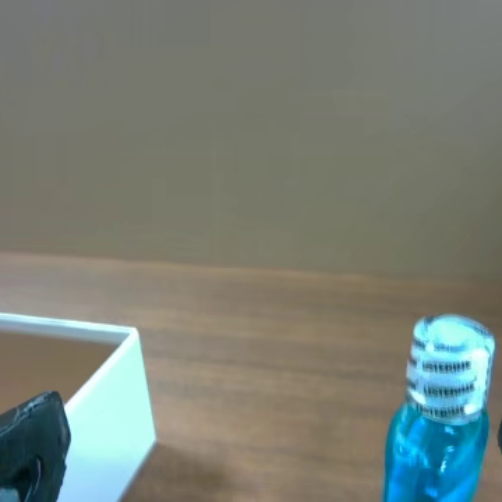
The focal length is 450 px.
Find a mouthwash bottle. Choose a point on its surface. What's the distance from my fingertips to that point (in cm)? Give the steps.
Where the fingertips would meet: at (294, 415), depth ≈ 9.5 cm
Mouthwash bottle: at (437, 437), depth ≈ 17.1 cm
Forward = object depth - fingertip depth = 17.1 - 9.5 = 7.6 cm
Right of the fingertips ≈ 5.4 cm
Down from the fingertips ≈ 3.6 cm
Distance = √(forward² + right² + down²) = √(7.6² + 5.4² + 3.6²) = 10.0 cm
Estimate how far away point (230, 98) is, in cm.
56.6
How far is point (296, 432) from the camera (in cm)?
36.2
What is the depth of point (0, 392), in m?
0.358
